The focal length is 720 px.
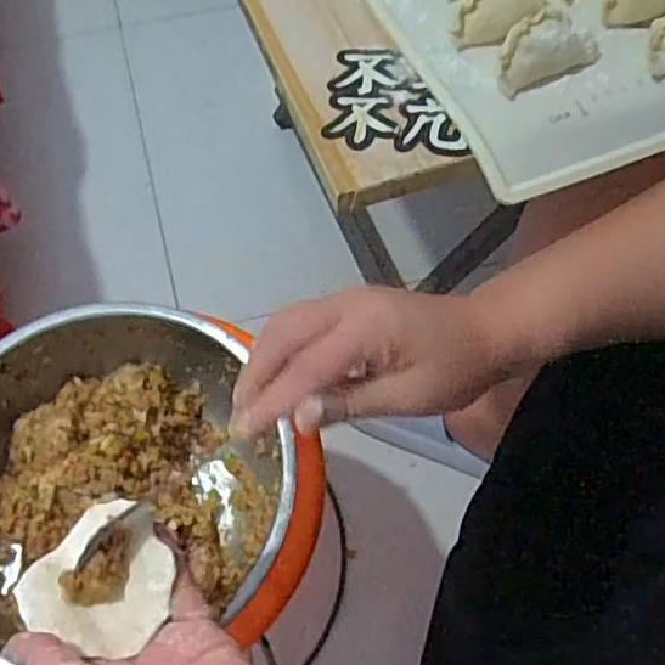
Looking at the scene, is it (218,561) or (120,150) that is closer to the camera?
(218,561)

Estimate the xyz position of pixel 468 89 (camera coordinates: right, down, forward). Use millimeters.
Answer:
(69, -126, 373)

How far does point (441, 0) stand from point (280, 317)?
0.219 metres

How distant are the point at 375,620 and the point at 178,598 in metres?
0.483

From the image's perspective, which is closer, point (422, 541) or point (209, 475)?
point (209, 475)

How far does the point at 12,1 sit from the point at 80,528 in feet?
3.636

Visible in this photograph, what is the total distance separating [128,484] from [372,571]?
0.392 metres

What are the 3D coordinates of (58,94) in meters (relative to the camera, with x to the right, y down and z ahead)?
(-0.422, -0.365, 1.070)

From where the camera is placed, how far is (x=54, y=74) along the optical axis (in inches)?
43.18

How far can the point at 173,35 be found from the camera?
1.111m

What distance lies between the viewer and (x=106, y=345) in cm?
50.4

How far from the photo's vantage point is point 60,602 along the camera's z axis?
0.326 m

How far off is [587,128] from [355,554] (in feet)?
1.780

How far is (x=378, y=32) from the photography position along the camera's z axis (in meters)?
0.397

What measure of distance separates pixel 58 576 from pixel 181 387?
0.200 m

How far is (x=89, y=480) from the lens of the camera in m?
0.457

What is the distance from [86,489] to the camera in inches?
17.94

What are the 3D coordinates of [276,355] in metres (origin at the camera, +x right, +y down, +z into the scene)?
(-0.025, 0.010, 0.316)

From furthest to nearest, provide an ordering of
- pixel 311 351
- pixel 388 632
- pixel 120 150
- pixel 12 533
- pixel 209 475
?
1. pixel 120 150
2. pixel 388 632
3. pixel 209 475
4. pixel 12 533
5. pixel 311 351

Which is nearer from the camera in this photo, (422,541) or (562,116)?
(562,116)

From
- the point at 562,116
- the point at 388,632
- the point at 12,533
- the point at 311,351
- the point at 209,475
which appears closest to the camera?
the point at 311,351

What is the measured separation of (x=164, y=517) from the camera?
46.5 centimetres

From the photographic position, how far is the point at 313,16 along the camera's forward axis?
1.302ft
